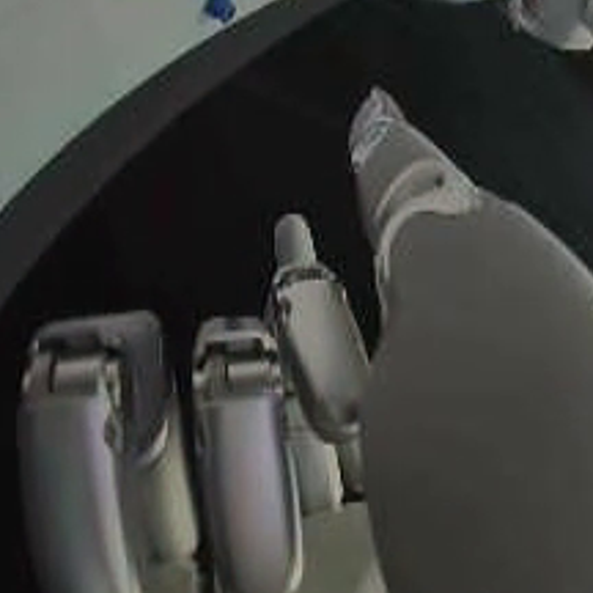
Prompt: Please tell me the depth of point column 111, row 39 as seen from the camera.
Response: ~22.0 centimeters

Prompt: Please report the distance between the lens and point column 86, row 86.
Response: ~22.9 centimeters

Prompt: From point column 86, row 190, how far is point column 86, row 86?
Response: ~12.2 centimeters

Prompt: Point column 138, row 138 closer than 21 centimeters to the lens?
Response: no

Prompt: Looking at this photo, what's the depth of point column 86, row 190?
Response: ~33.3 centimeters

